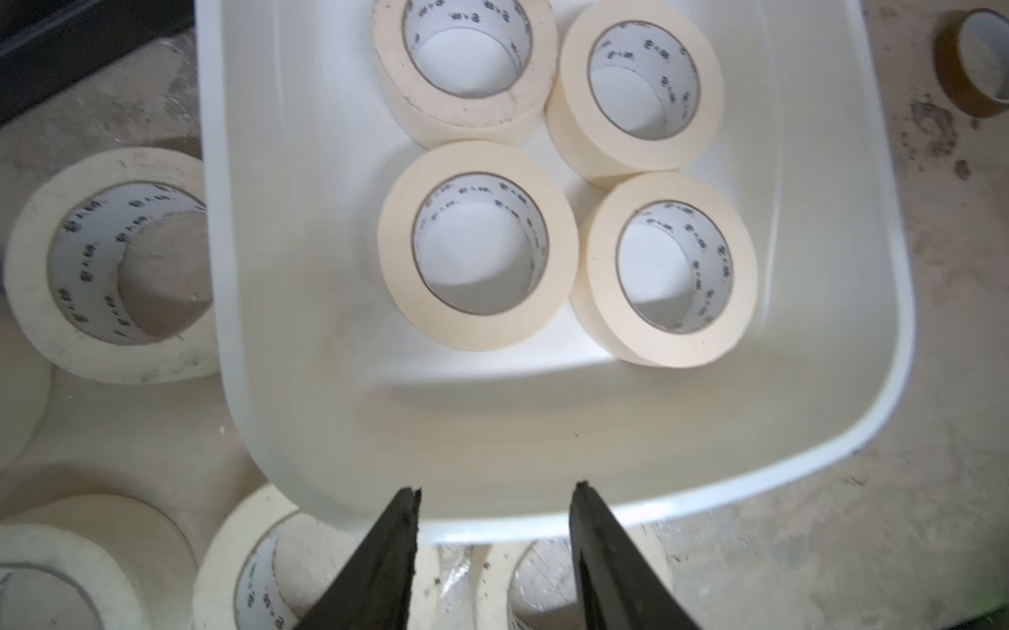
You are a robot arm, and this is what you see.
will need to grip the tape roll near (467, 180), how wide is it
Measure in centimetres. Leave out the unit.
11.5
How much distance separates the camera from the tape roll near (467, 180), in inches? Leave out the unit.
8.4
